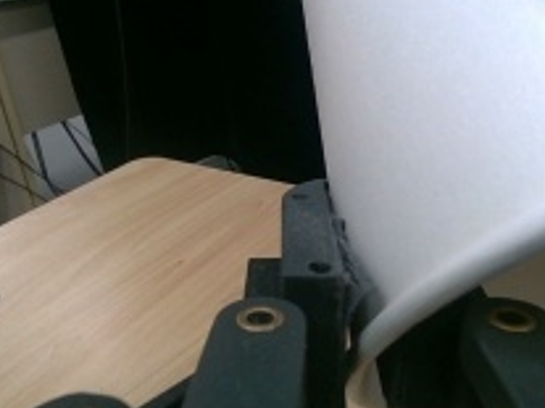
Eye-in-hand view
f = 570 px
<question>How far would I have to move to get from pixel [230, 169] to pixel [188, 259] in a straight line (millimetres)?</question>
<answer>Approximately 1205 mm</answer>
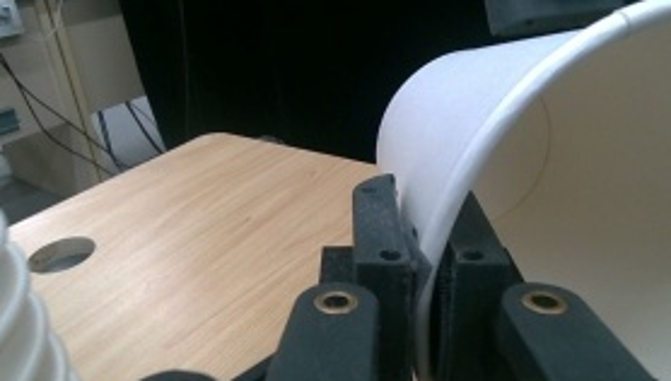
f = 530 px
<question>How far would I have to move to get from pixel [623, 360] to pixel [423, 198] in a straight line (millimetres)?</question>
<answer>Approximately 41 mm</answer>
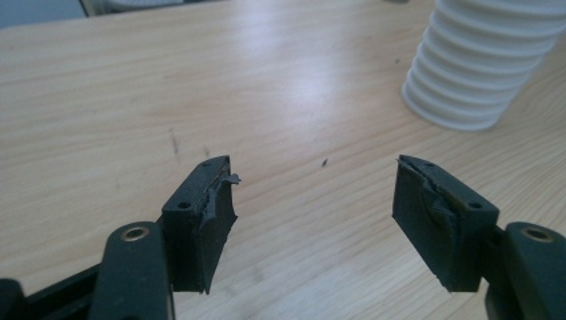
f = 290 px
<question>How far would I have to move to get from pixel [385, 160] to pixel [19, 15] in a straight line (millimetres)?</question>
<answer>Approximately 1526 mm</answer>
